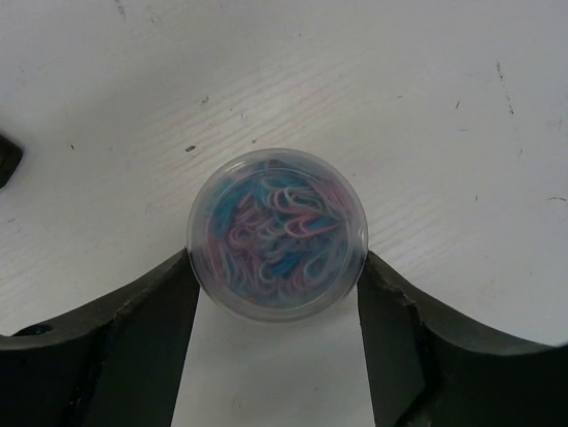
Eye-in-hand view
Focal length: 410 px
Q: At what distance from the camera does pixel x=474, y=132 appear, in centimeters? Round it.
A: 18 cm.
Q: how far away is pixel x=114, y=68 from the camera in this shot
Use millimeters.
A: Depth: 175 mm.
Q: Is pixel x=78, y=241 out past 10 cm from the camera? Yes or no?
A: Yes.
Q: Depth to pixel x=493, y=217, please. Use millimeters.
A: 186 mm.
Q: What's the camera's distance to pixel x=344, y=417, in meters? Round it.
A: Close to 0.20 m.
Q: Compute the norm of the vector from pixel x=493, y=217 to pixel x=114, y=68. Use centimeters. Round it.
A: About 18 cm, straight-line.
